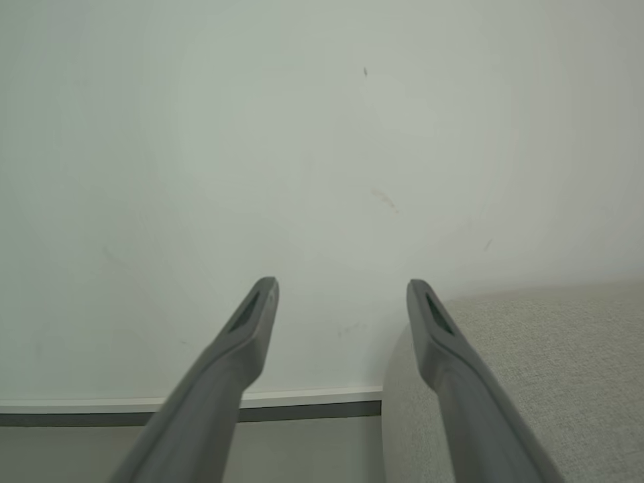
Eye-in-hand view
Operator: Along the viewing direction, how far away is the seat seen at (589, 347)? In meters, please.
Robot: The seat seen at (589, 347) sits about 0.246m away.
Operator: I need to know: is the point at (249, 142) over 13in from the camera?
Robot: Yes
